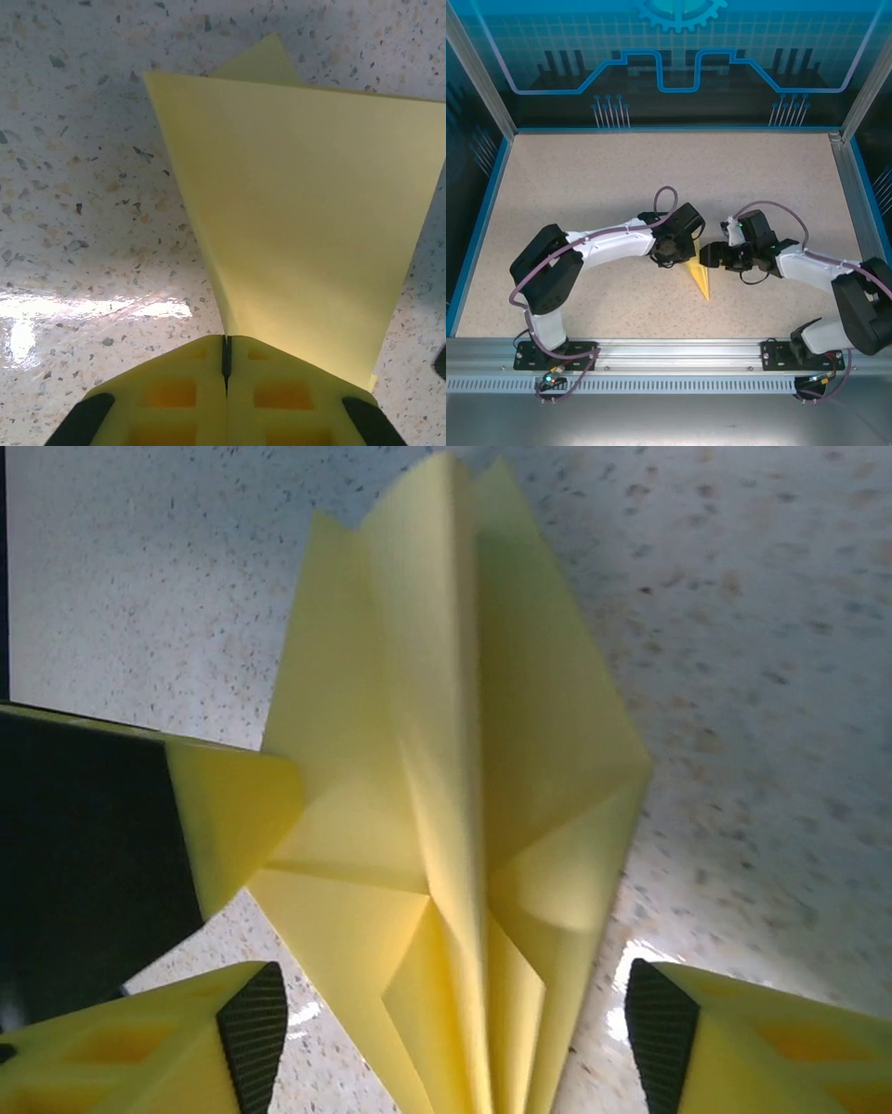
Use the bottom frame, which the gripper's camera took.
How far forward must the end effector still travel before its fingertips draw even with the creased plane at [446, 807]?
4.5 centimetres

